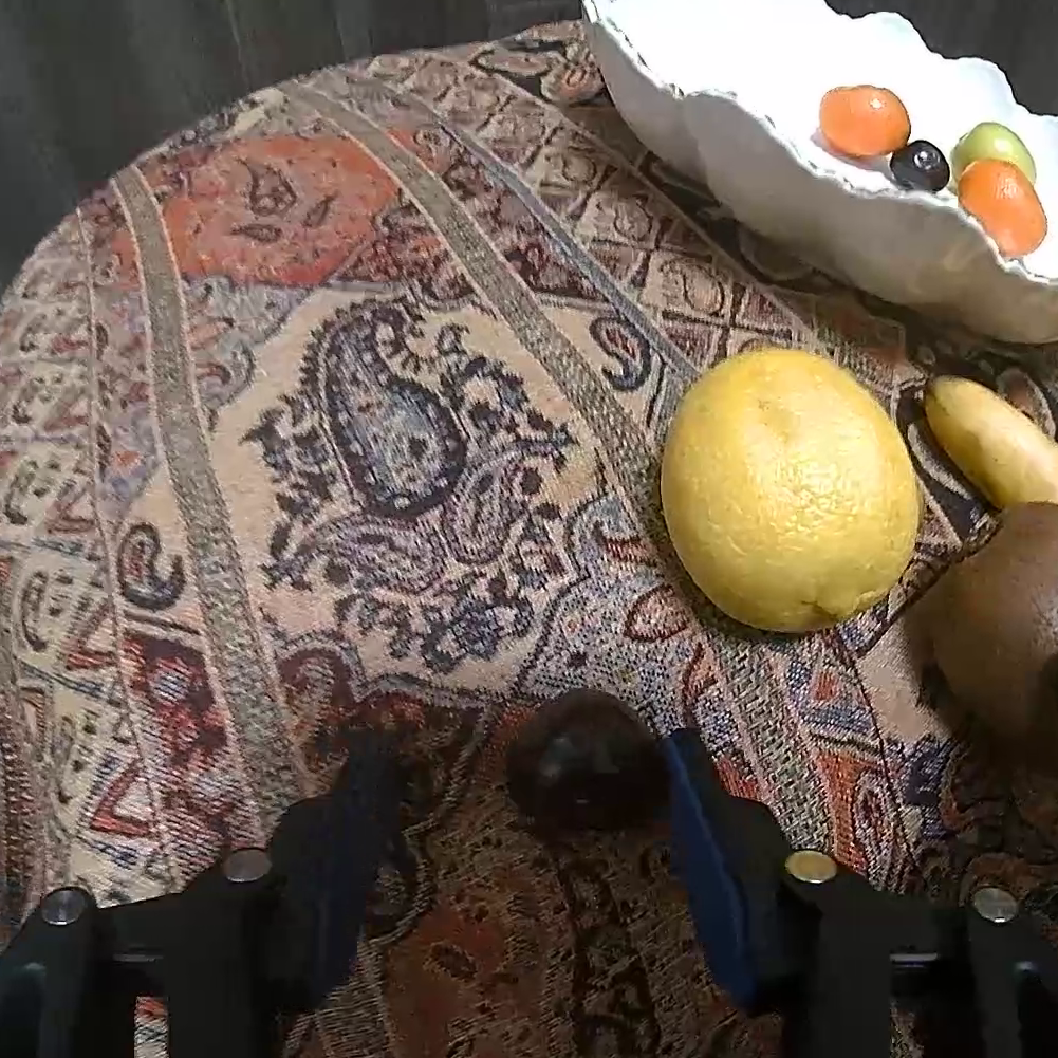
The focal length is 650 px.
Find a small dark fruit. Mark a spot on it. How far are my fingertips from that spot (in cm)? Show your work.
Where the fingertips would meet: at (525, 746), depth ~ 13.1 cm
Small dark fruit: at (585, 767), depth ~ 10.9 cm
Forward = object depth - fingertip depth = 10.9 - 13.1 = -2.2 cm
Right of the fingertips ~ 1.0 cm
Down from the fingertips ~ -0.2 cm
Total distance = sqrt(forward**2 + right**2 + down**2) = sqrt((-2.2)**2 + 1.0**2 + (-0.2)**2) = 2.4 cm
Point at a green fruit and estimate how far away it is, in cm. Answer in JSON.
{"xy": [984, 143], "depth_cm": 20.1}
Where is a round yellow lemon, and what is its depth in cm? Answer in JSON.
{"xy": [790, 482], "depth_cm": 10.5}
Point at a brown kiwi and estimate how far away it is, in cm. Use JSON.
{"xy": [1049, 587], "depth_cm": 10.1}
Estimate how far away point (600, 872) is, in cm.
11.8
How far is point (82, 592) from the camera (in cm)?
13.8
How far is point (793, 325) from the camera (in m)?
0.19
